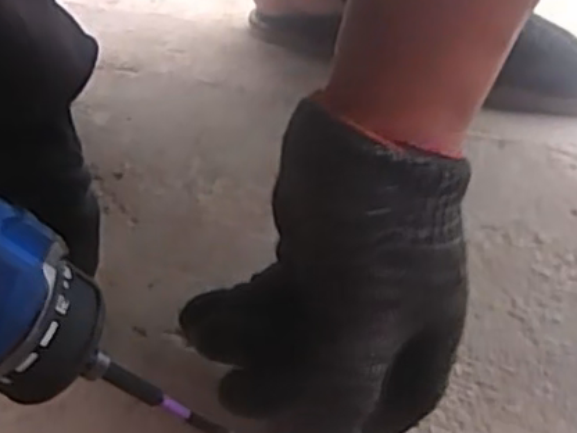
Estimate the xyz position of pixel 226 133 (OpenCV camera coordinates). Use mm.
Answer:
(-42, -54, 522)

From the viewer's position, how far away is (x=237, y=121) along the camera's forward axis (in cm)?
53.5

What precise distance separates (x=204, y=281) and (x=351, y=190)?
0.518ft

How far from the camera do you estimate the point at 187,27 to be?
25.10 inches

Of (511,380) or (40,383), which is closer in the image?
(40,383)

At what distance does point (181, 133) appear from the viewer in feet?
1.701

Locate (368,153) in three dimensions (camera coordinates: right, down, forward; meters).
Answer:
(0.027, -0.022, 0.287)

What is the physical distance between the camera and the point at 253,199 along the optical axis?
1.557ft

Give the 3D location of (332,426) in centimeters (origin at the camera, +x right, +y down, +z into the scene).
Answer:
(1.6, 8.1, 30.6)

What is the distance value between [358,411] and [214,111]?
11.54 inches

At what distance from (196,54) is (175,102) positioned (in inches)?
2.67

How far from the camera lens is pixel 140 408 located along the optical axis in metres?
0.358

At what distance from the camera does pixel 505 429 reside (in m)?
0.370

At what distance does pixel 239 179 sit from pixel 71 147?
10.8 centimetres

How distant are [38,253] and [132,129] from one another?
303 millimetres

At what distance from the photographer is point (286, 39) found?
60.9cm

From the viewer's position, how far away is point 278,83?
22.65 inches

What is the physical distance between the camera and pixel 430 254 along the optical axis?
292 mm

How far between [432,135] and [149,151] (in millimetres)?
253
